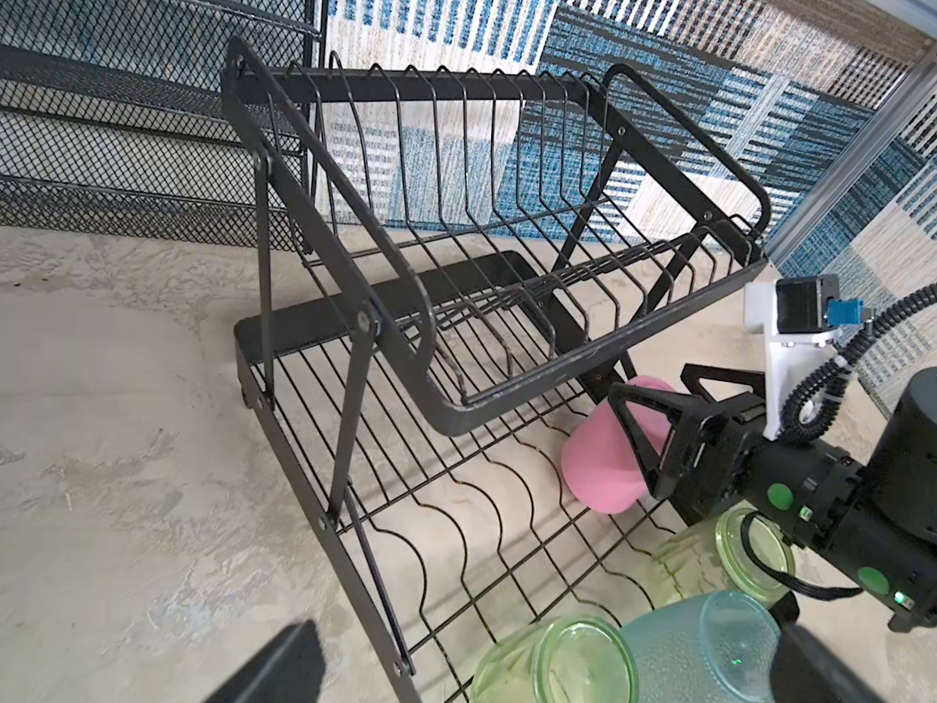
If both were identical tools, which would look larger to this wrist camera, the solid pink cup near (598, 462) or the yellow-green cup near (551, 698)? The yellow-green cup.
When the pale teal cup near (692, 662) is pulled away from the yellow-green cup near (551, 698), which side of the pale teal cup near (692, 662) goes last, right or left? Left.
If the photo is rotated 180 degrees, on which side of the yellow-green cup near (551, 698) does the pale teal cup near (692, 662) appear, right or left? Left.
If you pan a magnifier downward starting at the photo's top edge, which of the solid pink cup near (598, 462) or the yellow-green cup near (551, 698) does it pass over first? The solid pink cup.
